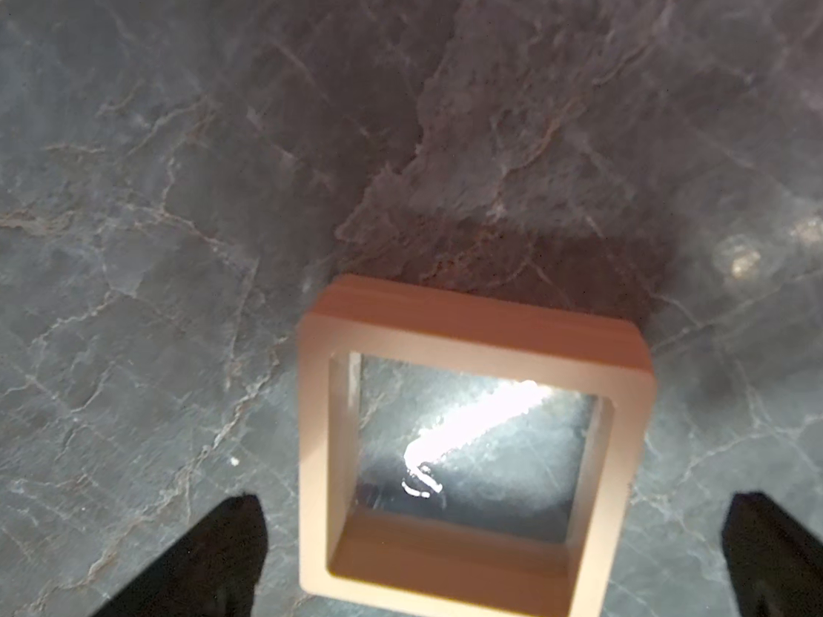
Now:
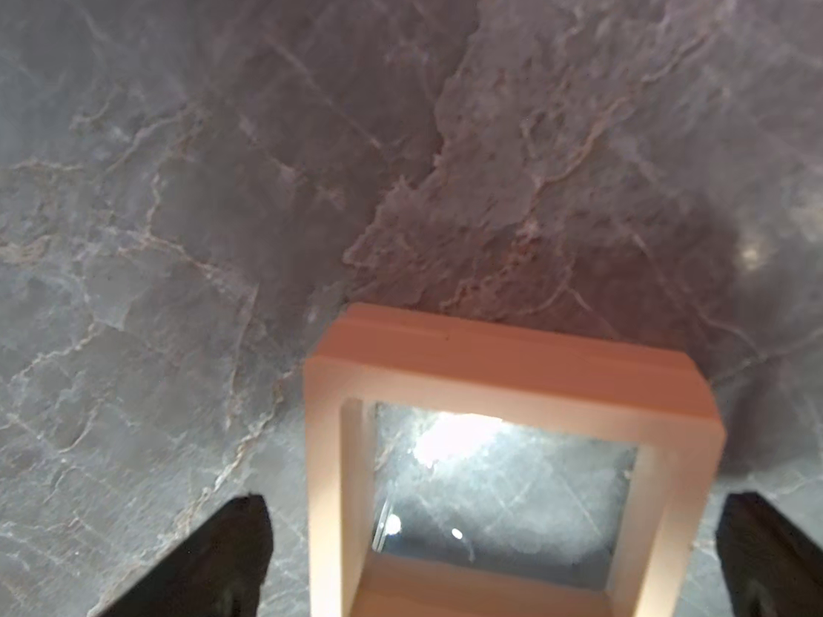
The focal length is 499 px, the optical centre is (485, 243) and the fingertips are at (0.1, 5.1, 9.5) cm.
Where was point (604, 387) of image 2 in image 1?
[560, 344]
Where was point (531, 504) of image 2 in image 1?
[498, 460]
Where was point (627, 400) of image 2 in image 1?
[579, 355]
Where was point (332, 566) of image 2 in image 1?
[318, 515]
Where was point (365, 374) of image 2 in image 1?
[350, 330]
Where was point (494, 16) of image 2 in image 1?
[468, 26]
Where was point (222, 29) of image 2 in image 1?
[234, 32]
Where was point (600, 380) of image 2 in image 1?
[554, 339]
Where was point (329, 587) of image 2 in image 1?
[315, 535]
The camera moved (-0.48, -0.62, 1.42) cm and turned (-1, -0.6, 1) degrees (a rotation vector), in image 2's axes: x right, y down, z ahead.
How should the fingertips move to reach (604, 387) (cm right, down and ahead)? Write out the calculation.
Same point in image 1: (560, 344)
Lens distortion: small
Without the rotation = (560, 344) rotated by (1, 0.6, -1) degrees = (567, 334)
Parallax in y = 334 - 387 = -53 px
Pixels from centre = 334 - 243 = 91 px
Depth = (focal length * move down - pixels from centre * move ahead) / parallax = (499 * (-0.62) - 91 * 1.42) / (-53) = (-309.38 - 129.22) / (-53) = -438.6 / (-53) = 8.3 cm
Right of the camera ≈ 2.0 cm
Down from the camera ≈ 2.2 cm
Offset = (right, down, depth) - fingertips = (2.0, 2.2, 8.3) - (0.1, 5.1, 9.5) = (1.9, -2.9, -1.2) cm
Between the fingers? no
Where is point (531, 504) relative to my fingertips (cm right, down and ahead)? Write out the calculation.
Same point in image 1: (498, 460)
Lens distortion: small
Without the rotation = (498, 460) rotated by (1, 0.6, -1) degrees = (507, 449)
Parallax in y = 449 - 504 = -55 px
Pixels from centre = 449 - 243 = 206 px
Depth = (focal length * move down - pixels from centre * move ahead) / parallax = (499 * (-0.62) - 206 * 1.42) / (-55) = (-309.38 - 292.52) / (-55) = -601.9 / (-55) = 10.9 cm
Right of the camera ≈ 1.0 cm
Down from the camera ≈ 5.3 cm
Offset = (right, down, depth) - fingertips = (1.0, 5.3, 10.9) - (0.1, 5.1, 9.5) = (0.9, 0.2, 1.4) cm
Between the fingers? maybe
